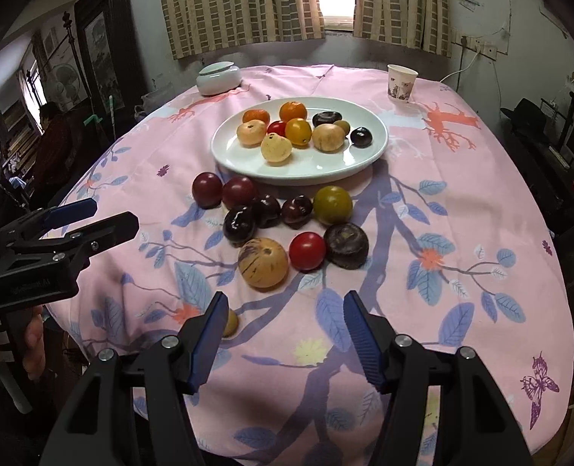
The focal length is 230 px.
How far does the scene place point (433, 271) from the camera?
0.185 metres

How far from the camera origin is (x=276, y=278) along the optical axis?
0.185m

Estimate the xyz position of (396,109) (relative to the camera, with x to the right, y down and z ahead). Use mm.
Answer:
(229, -261, 400)

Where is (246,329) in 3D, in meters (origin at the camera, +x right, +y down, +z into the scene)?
(-0.033, 0.077, 0.174)

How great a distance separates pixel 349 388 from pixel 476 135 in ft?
1.603

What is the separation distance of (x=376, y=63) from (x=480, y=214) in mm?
1112

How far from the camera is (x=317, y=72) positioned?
59.2 cm

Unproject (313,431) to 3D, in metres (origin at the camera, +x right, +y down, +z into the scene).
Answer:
(0.016, 0.120, 0.102)

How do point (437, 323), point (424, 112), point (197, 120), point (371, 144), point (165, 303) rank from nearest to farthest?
point (437, 323) < point (165, 303) < point (371, 144) < point (424, 112) < point (197, 120)

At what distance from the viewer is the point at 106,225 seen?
109mm

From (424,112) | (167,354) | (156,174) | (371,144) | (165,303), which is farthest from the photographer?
(424,112)

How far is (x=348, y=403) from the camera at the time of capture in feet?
0.361

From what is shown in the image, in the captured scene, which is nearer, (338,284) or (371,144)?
(338,284)

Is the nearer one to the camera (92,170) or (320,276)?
(320,276)

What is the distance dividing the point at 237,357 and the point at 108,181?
0.428 meters

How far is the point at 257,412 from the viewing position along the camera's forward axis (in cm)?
11.3

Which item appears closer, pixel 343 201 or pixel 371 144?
pixel 343 201

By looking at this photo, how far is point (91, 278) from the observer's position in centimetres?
20.3

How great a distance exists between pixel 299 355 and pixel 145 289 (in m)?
0.165

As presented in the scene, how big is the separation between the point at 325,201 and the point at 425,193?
13.6 centimetres

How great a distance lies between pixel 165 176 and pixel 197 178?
11.7 centimetres

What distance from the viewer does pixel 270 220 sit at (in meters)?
0.244

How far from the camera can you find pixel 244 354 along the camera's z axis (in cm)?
15.6
